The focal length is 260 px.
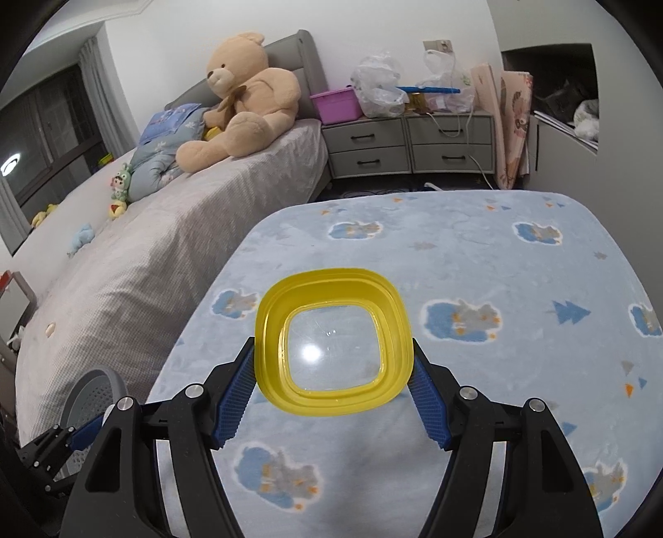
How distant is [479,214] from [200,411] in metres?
0.422

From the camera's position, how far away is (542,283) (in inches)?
8.91

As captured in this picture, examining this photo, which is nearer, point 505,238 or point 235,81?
point 505,238

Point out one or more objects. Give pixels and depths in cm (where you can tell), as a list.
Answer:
- bin (91, 397)
- yellow square plastic container (334, 344): 25.7 cm

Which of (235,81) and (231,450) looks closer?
(231,450)

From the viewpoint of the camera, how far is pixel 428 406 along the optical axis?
0.257 ft

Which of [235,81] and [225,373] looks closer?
[225,373]

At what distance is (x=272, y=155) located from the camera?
90.2 centimetres

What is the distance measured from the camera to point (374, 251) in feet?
1.147

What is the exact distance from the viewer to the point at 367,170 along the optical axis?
1.343 meters

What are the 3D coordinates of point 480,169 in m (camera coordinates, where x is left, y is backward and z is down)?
(-0.794, -1.106, -0.574)

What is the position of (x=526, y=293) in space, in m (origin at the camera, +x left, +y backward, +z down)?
(-0.220, -0.226, 0.019)

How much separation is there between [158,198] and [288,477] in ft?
3.865

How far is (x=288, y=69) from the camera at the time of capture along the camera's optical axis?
1.156m

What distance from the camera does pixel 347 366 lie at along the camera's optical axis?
0.768 ft

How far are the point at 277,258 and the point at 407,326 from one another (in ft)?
1.037

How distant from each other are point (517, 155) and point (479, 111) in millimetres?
302

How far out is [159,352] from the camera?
19.74 inches
